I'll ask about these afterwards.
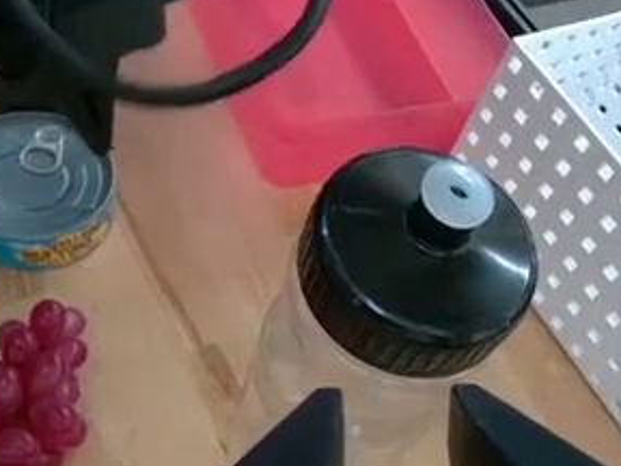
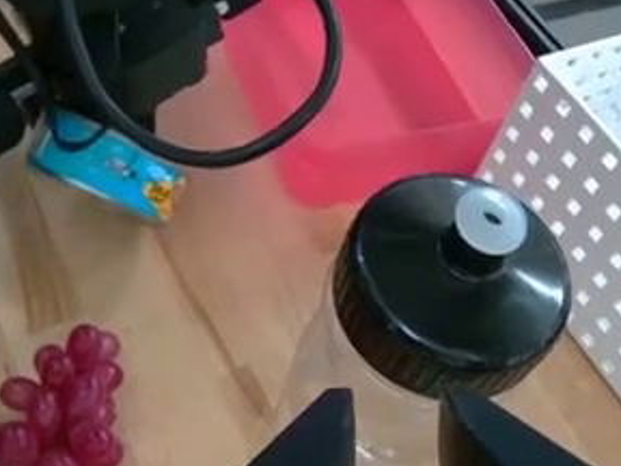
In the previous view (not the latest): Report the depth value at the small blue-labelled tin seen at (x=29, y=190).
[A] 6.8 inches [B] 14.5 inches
[B]
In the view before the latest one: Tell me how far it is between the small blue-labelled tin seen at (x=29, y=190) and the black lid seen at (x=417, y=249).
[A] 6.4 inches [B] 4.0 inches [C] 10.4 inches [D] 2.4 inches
[C]
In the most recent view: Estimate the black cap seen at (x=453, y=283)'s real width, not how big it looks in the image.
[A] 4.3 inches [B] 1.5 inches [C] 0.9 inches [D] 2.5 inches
[D]
